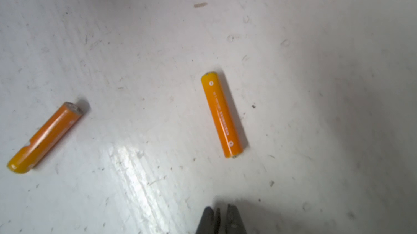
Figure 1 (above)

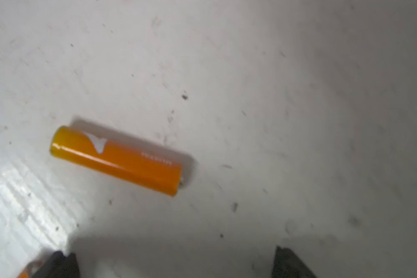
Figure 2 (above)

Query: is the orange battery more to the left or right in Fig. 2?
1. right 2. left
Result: 2. left
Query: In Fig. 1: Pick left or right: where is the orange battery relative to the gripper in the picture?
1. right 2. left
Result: 2. left
